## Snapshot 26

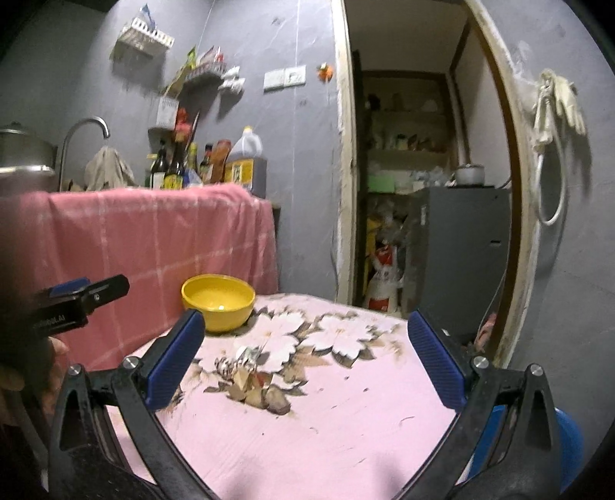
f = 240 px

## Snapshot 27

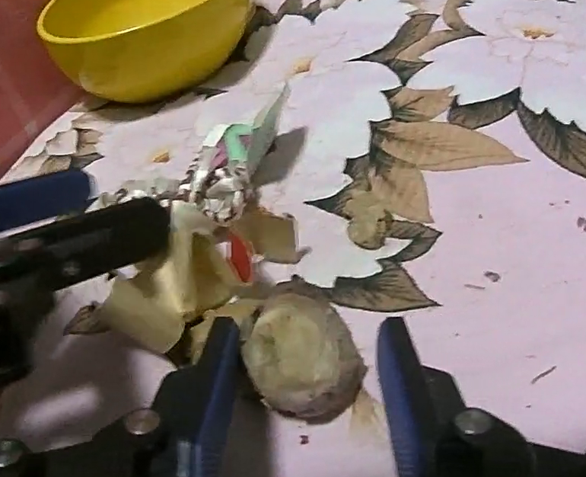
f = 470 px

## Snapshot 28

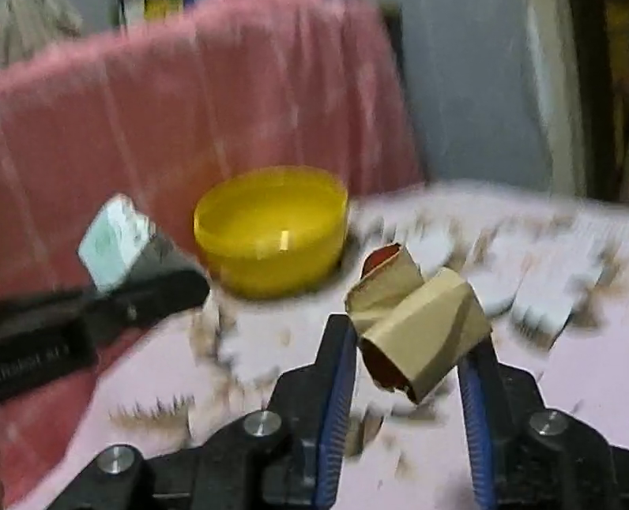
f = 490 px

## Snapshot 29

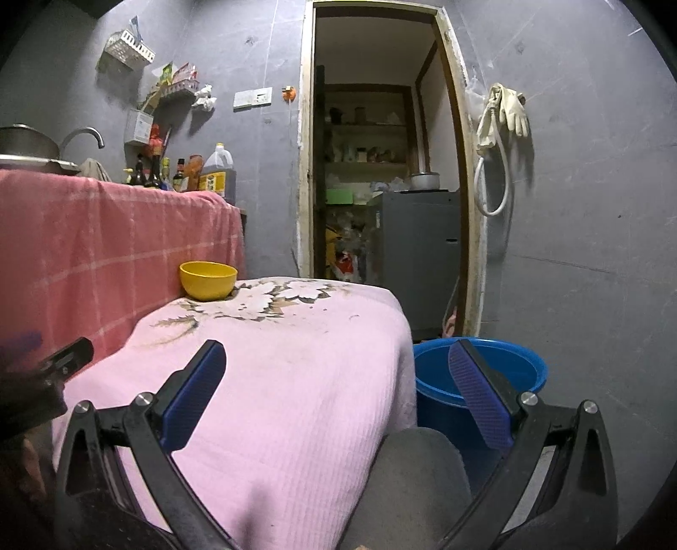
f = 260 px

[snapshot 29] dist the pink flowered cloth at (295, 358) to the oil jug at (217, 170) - 76.2 cm
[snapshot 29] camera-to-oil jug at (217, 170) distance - 78.8 cm
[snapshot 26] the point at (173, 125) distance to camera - 79.7 cm
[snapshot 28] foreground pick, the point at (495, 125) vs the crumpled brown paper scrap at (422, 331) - the crumpled brown paper scrap at (422, 331)
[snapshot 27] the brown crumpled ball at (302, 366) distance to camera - 10.8 cm
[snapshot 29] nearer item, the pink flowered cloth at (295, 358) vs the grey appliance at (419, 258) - the pink flowered cloth
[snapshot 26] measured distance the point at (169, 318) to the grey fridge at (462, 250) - 115.6 cm
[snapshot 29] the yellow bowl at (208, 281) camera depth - 49.1 cm
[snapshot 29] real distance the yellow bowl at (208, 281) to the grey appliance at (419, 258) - 109.0 cm
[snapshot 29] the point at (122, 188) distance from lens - 31.8 cm
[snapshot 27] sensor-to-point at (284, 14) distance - 28.0 cm
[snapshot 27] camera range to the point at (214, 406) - 8.7 cm
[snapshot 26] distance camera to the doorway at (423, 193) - 106.9 cm
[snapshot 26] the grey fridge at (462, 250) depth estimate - 93.8 cm
